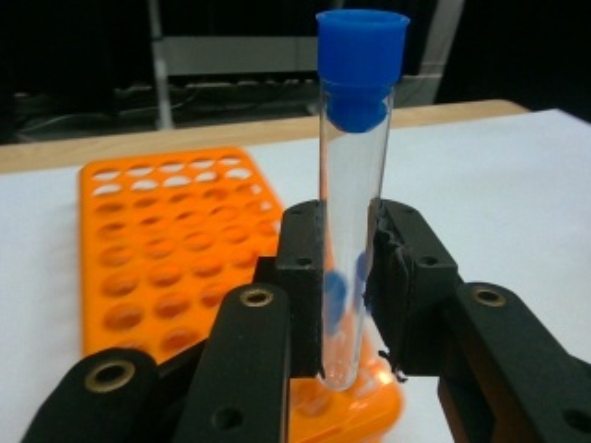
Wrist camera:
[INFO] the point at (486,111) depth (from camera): 0.662 m
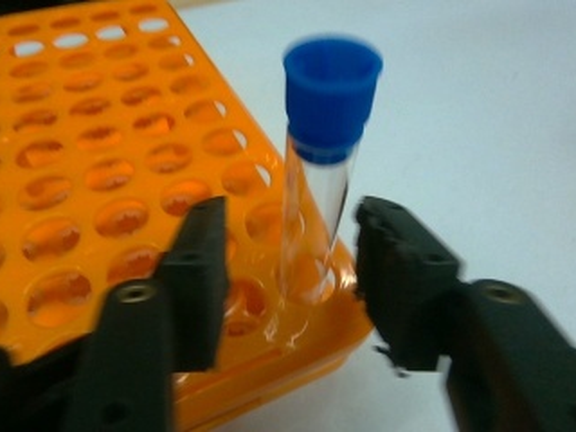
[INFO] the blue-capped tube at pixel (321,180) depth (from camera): 0.081 m
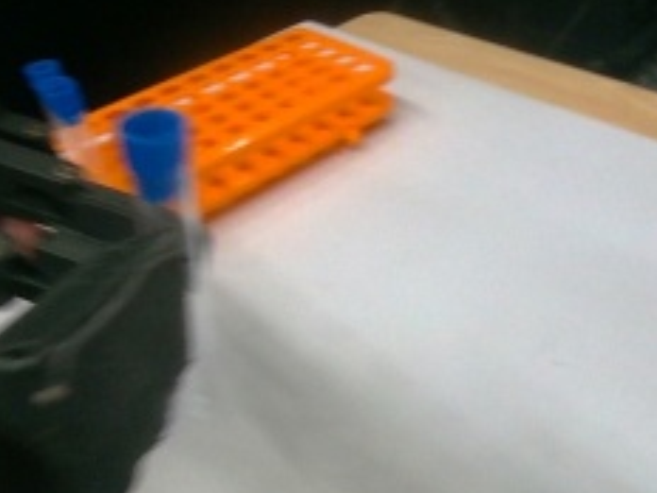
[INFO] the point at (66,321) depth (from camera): 0.067 m
